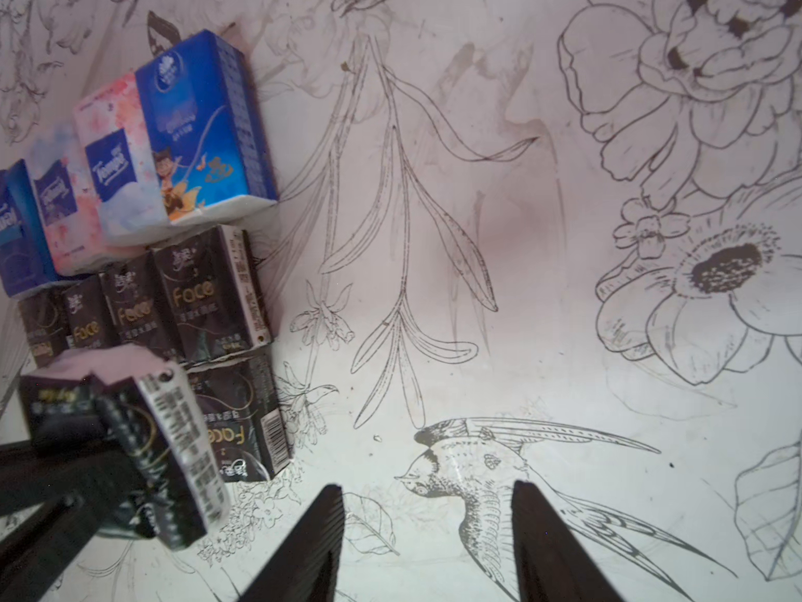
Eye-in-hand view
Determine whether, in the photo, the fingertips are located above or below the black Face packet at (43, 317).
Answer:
below
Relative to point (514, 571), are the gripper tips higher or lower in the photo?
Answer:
higher
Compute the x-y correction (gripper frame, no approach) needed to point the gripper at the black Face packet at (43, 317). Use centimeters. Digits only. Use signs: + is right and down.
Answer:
-25.7, 2.2
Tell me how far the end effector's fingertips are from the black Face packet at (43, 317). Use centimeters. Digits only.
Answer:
29.4
